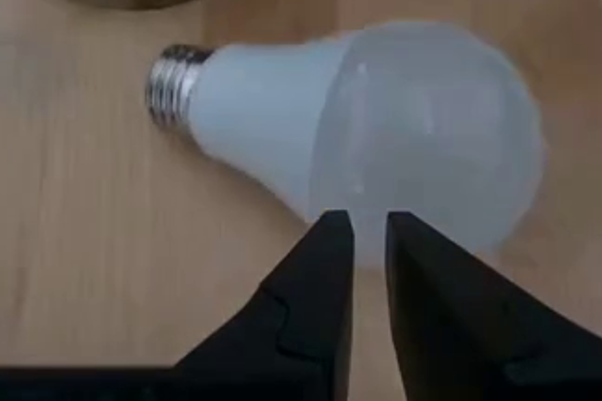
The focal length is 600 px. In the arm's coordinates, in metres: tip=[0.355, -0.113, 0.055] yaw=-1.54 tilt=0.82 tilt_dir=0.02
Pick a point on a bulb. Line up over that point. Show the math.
Bulb: at (376, 119)
Going straight down, the gripper lands at: (346, 302)
Gap right in the image ≈ 0.004 m
Gap up in the image ≈ 0.027 m
Image right, in the arm's axes = (cos(yaw), sin(yaw)) = (cos(-1.54), sin(-1.54)) = (0.031, -1.000)
Image up, in the arm's axes = (-sin(yaw), cos(yaw)) = (1.000, 0.031)
Move = gap right × image right + gap up × image up = 0.004 × (0.031, -1.000) + 0.027 × (1.000, 0.031) = (0.027, -0.003) m
Target = tip + move = (0.355, -0.113) + (0.027, -0.003) = (0.382, -0.116) m
Length of the move = √(0.027² + (-0.003)²) = 0.027 m
Already lined up (within 0.02 m)? 0.027 ≥ 0.02, so no
